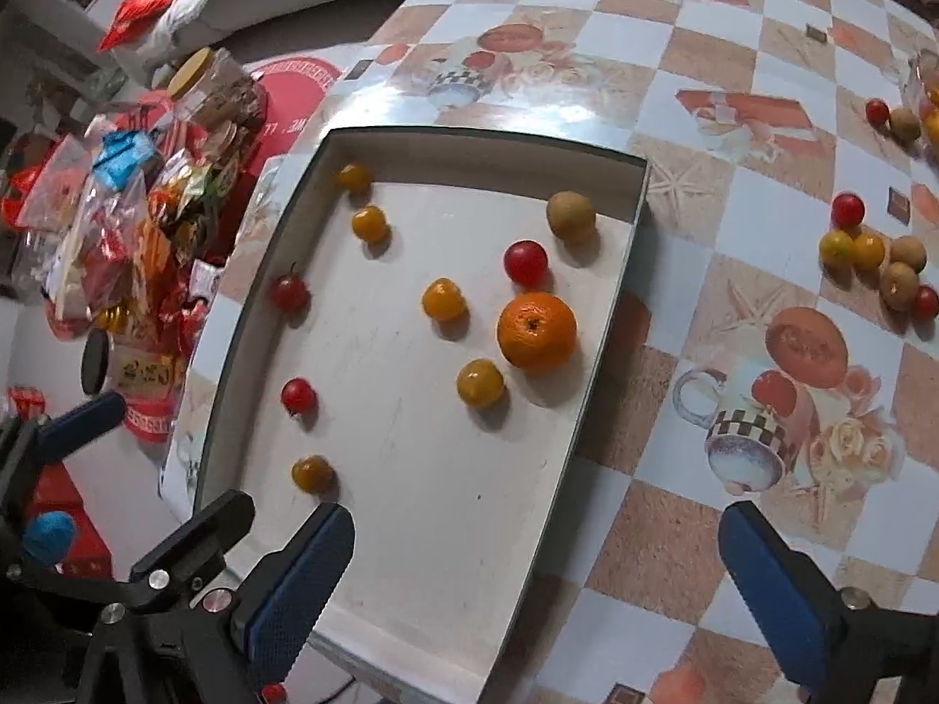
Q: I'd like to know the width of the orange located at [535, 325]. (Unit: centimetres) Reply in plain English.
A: Just about 3.6 cm.
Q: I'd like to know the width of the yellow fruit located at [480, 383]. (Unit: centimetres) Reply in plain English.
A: Just about 2.2 cm.
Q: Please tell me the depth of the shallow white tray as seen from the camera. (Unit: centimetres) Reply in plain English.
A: Close to 21.5 cm.
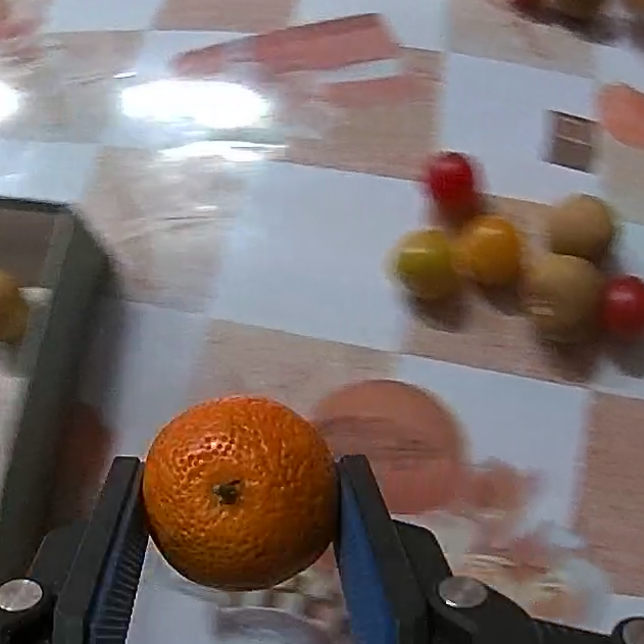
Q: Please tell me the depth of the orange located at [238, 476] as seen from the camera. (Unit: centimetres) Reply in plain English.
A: Close to 10.1 cm.
